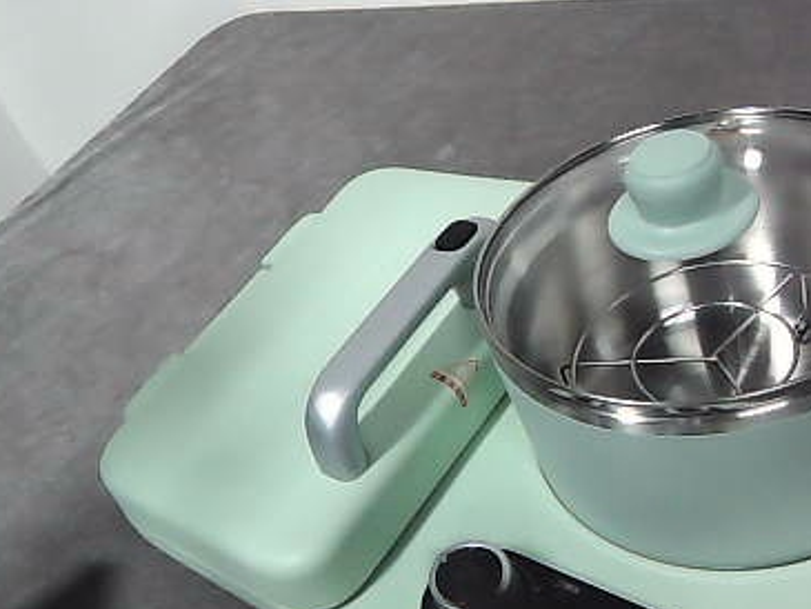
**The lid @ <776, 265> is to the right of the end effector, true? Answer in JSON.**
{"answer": true}

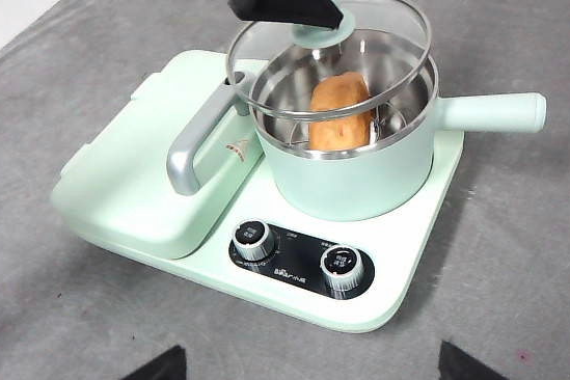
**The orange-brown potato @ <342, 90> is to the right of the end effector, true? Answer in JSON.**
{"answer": true}

